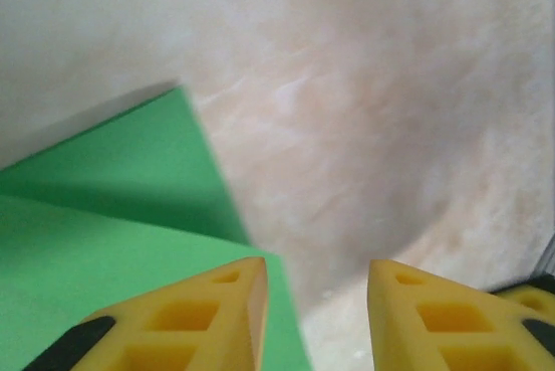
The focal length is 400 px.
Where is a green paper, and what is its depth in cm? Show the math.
Location: (142, 166)
Opposite edges: (122, 217), (145, 103)
Apparent size = sqrt((145 - 122)^2 + (217 - 103)^2) = 116 px
Real size ≈ 3.8 cm
Depth = focal length * real size / apparent size = 400 * 3.8 / 116 = 13.1 cm
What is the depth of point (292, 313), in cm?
18.9
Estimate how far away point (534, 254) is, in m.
0.507
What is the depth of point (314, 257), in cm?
19.9
